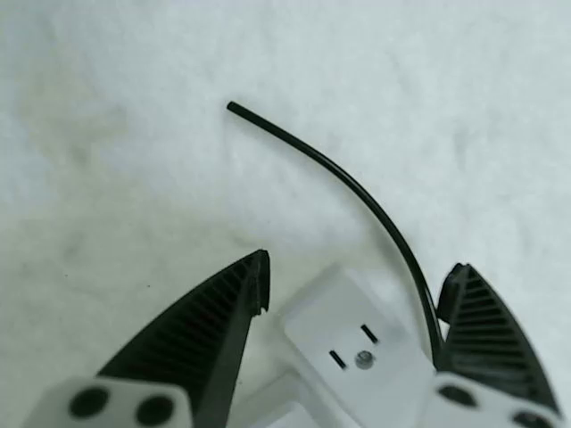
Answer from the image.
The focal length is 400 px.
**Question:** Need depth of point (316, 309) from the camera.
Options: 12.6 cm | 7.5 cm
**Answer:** 12.6 cm

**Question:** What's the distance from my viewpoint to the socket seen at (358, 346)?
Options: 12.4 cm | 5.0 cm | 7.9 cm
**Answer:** 12.4 cm

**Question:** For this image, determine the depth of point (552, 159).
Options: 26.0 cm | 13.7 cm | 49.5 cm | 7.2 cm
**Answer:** 13.7 cm

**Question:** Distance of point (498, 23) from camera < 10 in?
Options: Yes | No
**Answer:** Yes

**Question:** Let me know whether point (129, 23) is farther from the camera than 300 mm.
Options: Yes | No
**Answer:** No

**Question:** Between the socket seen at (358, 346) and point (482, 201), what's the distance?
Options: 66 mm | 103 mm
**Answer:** 66 mm

